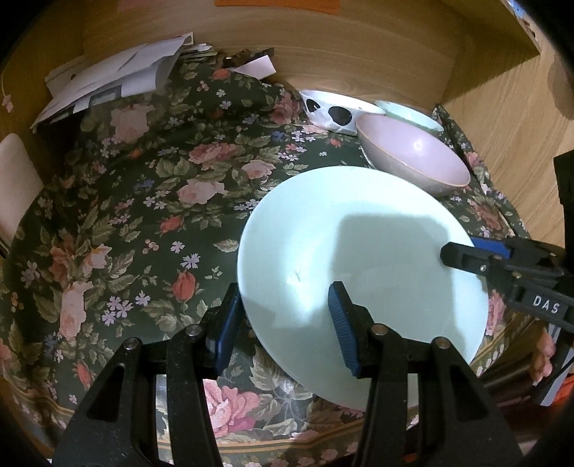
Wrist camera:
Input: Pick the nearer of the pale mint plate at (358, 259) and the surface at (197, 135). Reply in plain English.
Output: The pale mint plate at (358, 259) is in front.
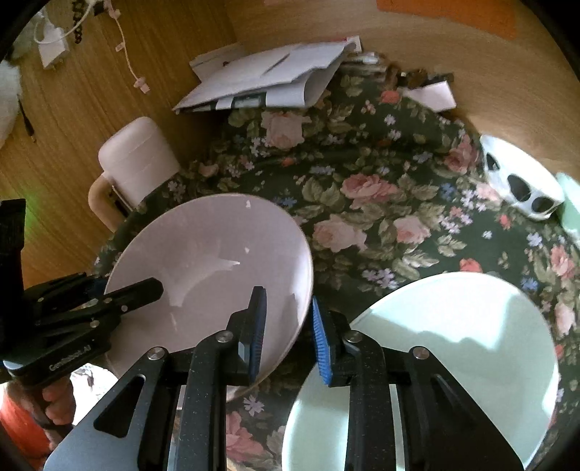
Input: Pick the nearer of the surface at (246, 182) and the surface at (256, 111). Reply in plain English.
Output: The surface at (256, 111) is in front.
